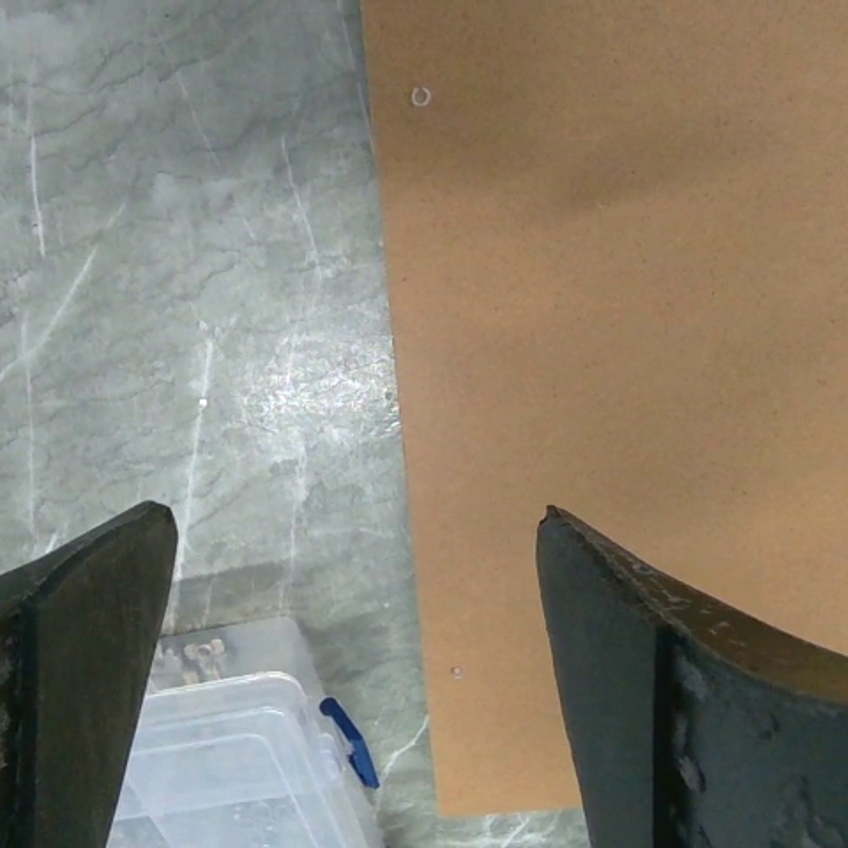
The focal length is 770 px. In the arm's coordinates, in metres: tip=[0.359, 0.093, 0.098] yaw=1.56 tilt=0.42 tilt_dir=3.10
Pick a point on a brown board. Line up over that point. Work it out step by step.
Brown board: at (762, 212)
Spot straight below the gripper: (362, 355)
Offset right in the image ~ 0.111 m
Offset up in the image ~ 0.042 m
Image right, in the arm's axes = (cos(yaw), sin(yaw)) = (cos(1.56), sin(1.56)) = (0.011, 1.000)
Image up, in the arm's axes = (-sin(yaw), cos(yaw)) = (-1.000, 0.011)
Move = offset right * image right + offset up * image up = 0.111 * (0.011, 1.000) + 0.042 * (-1.000, 0.011) = (-0.041, 0.111) m
Target = tip + move = (0.359, 0.093) + (-0.041, 0.111) = (0.318, 0.204) m
Distance to move = sqrt((-0.041)**2 + 0.111**2) = 0.118 m
Lined up before moving (within 0.02 m)? 0.118 >= 0.02, so no
